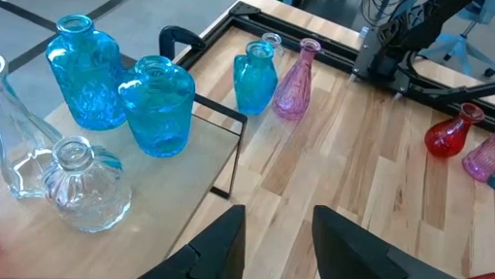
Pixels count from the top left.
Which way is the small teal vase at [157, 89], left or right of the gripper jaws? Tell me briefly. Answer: Horizontally, the small teal vase at [157, 89] is offset from the gripper to the left.
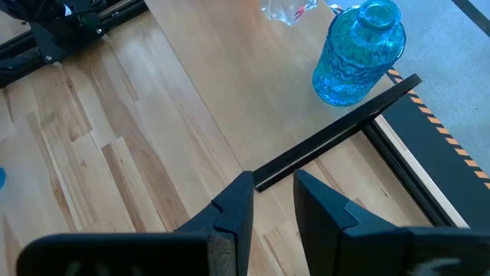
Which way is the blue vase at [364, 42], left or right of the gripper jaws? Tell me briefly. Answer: Horizontally, the blue vase at [364, 42] is offset from the gripper to the right.
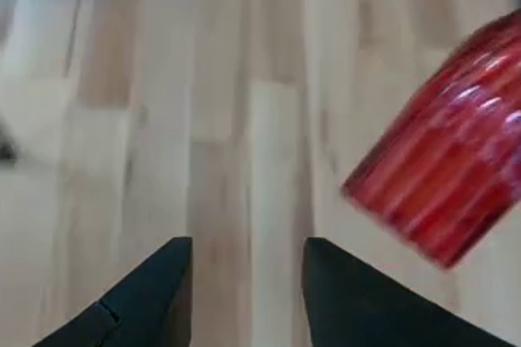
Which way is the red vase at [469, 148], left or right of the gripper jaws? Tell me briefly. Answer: Horizontally, the red vase at [469, 148] is offset from the gripper to the right.
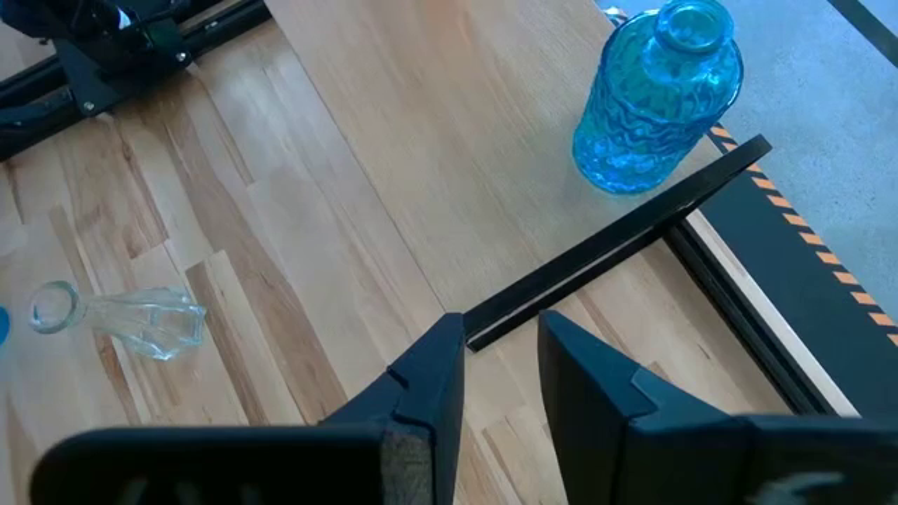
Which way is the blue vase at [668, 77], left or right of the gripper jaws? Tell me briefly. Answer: Horizontally, the blue vase at [668, 77] is offset from the gripper to the right.
